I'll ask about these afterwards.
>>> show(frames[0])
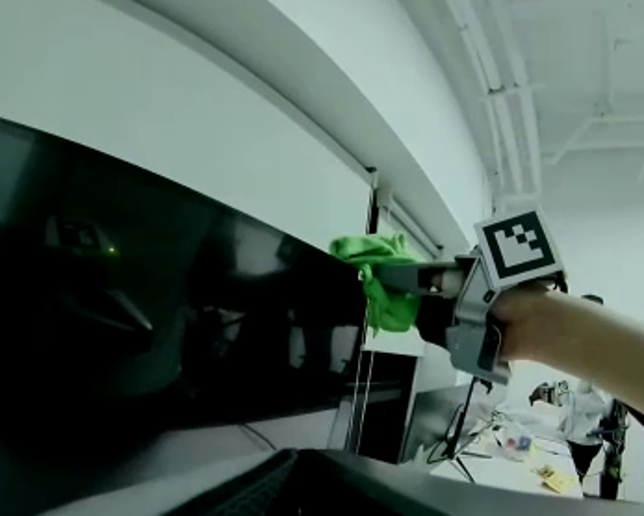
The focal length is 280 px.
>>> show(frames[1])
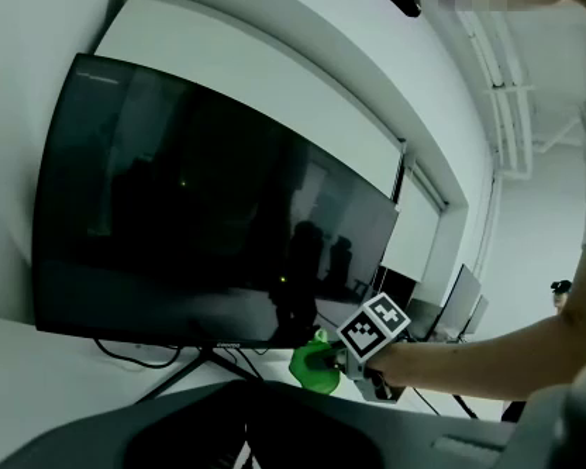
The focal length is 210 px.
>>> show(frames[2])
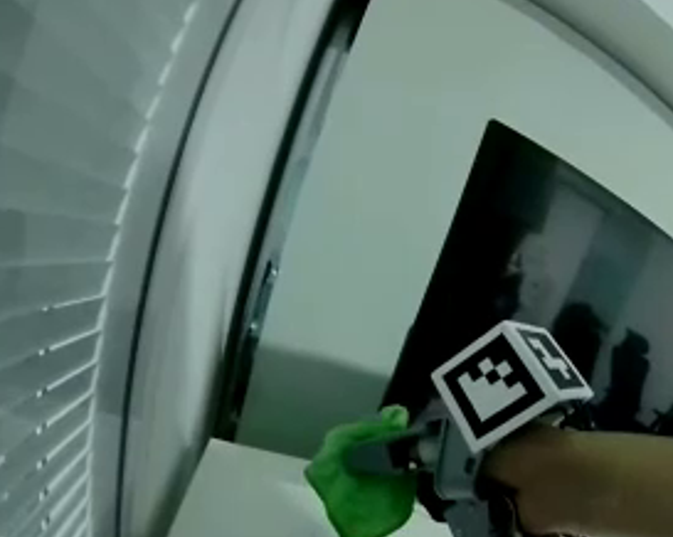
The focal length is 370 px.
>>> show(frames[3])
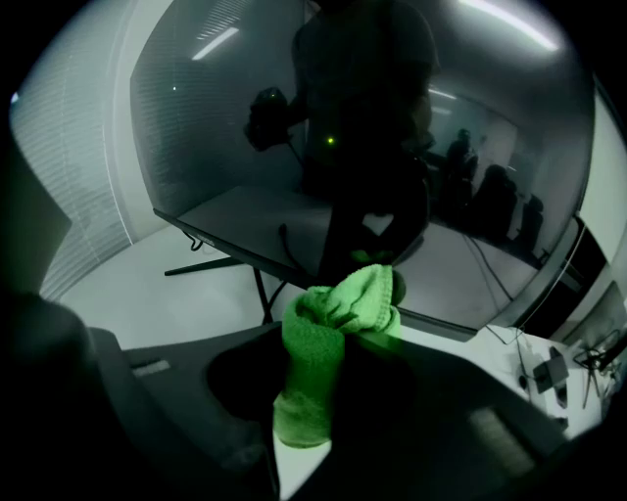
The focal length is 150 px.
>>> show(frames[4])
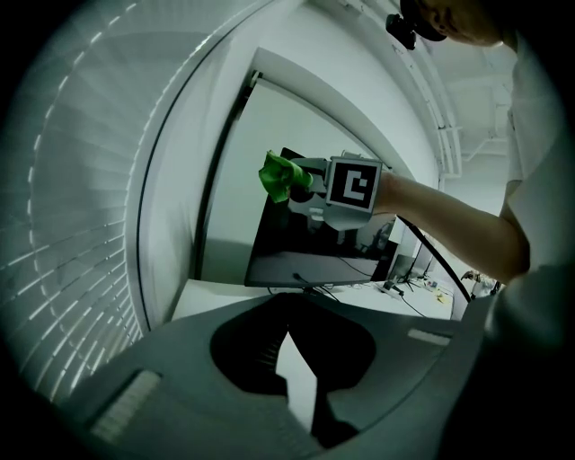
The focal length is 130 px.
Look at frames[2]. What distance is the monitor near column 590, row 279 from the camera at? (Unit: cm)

36.1 centimetres.

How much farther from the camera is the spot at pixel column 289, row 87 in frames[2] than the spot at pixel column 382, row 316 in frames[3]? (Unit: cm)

52.0 centimetres.

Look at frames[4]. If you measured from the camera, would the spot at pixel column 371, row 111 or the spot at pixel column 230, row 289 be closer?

The spot at pixel column 230, row 289.

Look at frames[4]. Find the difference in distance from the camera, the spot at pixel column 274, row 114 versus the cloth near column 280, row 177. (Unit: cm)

35.5 centimetres.

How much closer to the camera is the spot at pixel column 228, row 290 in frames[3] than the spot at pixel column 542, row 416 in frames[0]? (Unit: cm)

125.5 centimetres.

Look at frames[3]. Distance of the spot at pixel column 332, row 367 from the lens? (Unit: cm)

6.6 centimetres.

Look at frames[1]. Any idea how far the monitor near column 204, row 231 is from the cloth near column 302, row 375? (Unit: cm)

34.3 centimetres.

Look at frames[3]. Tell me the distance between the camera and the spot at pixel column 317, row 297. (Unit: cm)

9.2 centimetres.

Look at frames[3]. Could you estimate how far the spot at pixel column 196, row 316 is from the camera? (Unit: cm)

18.6 centimetres.

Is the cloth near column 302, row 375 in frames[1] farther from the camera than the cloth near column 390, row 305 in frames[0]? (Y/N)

Y.

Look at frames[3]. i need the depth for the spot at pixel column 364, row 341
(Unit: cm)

6.7 centimetres.

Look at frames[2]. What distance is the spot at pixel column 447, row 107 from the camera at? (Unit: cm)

68.6 centimetres.

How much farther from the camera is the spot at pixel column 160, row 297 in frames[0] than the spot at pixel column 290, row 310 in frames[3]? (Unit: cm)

7.2 centimetres.

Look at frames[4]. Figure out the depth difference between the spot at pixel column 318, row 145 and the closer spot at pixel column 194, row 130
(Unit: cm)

44.8 centimetres.

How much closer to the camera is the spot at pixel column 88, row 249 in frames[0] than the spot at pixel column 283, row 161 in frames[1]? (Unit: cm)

18.7 centimetres.

